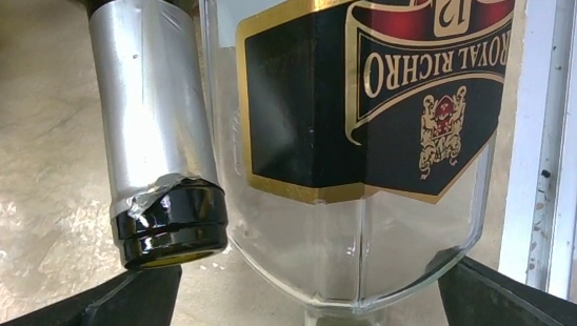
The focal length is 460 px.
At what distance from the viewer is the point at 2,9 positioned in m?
0.250

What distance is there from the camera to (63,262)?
22.0 cm

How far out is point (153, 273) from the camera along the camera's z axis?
12.4 cm

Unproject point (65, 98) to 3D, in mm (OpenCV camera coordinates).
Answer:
(-112, -33, 236)

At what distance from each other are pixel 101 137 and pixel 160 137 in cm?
14.5

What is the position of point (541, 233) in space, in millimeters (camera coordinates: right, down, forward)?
(121, 34, 212)

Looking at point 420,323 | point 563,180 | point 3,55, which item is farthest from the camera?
point 3,55

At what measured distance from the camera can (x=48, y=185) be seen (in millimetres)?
228

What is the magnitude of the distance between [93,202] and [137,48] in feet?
0.461

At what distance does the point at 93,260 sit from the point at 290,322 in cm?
9.6

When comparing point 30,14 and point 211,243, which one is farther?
point 30,14

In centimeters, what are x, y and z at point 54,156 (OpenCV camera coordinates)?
(-11.5, -0.4, 23.0)

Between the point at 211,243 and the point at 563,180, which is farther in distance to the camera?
the point at 563,180

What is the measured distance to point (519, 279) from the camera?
206 millimetres

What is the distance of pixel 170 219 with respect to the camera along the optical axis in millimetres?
96

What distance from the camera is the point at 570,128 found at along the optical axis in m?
0.222

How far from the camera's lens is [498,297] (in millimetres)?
98

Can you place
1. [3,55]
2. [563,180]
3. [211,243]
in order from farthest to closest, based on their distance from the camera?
[3,55] > [563,180] > [211,243]

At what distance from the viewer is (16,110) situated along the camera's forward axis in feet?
0.780

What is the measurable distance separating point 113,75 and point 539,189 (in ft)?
0.658

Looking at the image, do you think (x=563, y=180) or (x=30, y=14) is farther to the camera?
(x=30, y=14)

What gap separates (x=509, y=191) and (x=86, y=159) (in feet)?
0.669
